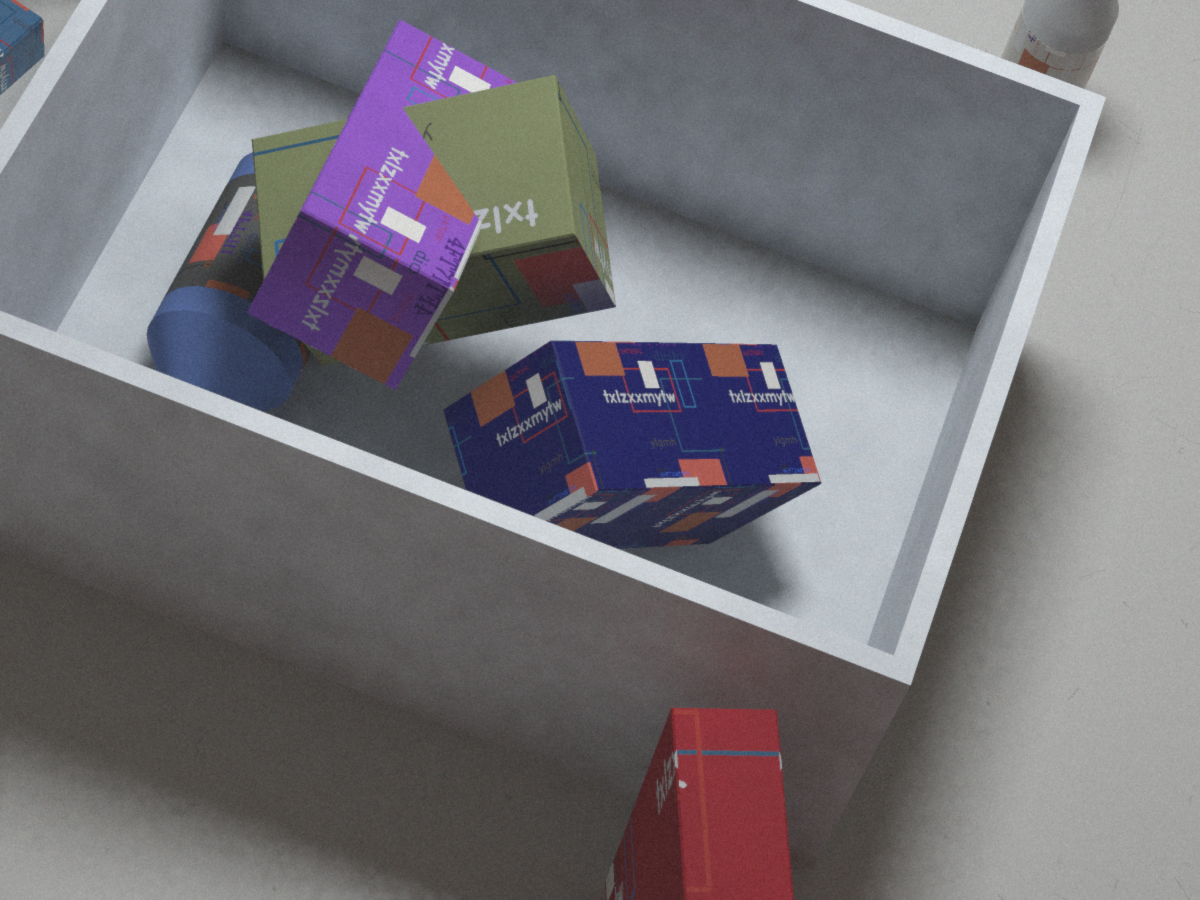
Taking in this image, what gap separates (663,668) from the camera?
1.07 meters

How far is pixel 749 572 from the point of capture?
1.23 meters

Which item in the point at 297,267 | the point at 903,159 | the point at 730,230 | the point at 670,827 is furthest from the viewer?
the point at 730,230

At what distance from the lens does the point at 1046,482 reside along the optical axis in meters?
1.28

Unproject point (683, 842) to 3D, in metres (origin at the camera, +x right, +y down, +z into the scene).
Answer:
(0.029, 0.137, 0.980)

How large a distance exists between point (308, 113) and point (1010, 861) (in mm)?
476

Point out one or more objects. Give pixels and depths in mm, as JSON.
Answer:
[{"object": "box", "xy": [637, 439], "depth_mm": 1119}]

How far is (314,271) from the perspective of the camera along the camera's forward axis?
108.4 centimetres

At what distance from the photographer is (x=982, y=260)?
1.28 metres

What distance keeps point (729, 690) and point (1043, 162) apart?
295 millimetres

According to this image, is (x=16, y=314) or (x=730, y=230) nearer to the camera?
(x=16, y=314)

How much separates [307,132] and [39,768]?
0.915 ft

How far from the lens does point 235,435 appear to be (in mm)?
1040

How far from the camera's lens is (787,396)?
1192 millimetres

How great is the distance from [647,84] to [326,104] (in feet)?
0.54

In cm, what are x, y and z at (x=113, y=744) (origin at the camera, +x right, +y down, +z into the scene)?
(-19.8, 12.0, 114.5)

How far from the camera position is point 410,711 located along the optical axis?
117.2 cm

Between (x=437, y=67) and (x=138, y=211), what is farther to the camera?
(x=138, y=211)
